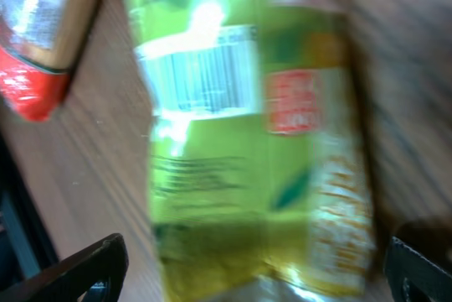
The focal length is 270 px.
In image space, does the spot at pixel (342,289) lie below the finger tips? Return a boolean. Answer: True.
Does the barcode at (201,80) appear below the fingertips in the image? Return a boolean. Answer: False.
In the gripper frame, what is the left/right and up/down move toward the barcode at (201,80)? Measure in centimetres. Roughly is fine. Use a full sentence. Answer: The gripper should go 2 cm to the left and 6 cm up.
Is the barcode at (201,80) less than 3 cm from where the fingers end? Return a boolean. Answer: false
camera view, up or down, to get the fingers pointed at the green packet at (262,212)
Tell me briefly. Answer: Up, in its own frame.
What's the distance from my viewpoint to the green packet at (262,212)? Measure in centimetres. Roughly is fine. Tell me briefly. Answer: About 9 cm from the camera.
